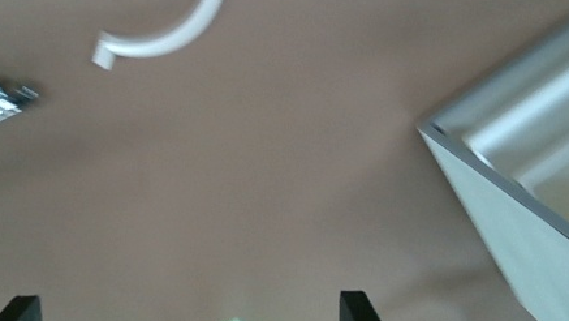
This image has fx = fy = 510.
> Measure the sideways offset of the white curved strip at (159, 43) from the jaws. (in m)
left: 0.052
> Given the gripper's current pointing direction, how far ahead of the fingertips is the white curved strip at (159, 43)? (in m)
0.322
